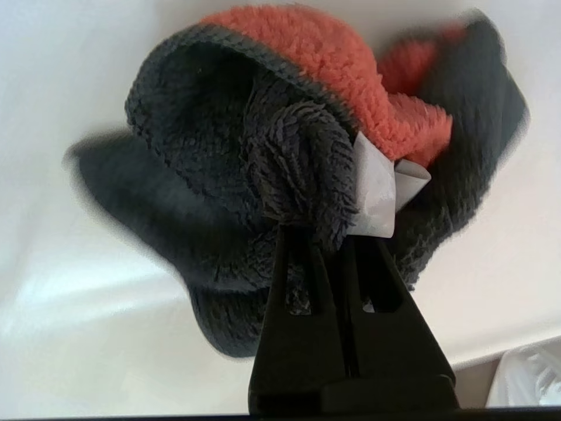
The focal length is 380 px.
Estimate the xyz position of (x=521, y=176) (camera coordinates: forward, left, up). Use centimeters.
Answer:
(16.7, -11.1, 1.5)

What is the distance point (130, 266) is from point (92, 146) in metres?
0.053

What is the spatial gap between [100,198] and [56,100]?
36 mm

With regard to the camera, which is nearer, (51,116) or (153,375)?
(51,116)

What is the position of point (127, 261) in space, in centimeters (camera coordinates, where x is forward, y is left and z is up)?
(16.0, 6.4, -2.1)

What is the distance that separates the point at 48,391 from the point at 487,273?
22.5 cm

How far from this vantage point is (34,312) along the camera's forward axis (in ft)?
0.538

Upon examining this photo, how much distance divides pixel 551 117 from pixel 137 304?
0.199m

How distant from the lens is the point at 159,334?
0.585ft

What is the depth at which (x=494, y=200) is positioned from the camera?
0.176m

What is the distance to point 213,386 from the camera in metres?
0.197

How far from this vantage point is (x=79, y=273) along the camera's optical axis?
6.28 inches

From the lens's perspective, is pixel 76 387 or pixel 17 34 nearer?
pixel 17 34

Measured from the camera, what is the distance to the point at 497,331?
20.9 cm

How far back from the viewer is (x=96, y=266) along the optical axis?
0.159m

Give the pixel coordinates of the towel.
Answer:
(248,152)

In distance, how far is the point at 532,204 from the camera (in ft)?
0.574

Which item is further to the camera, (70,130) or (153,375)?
(153,375)
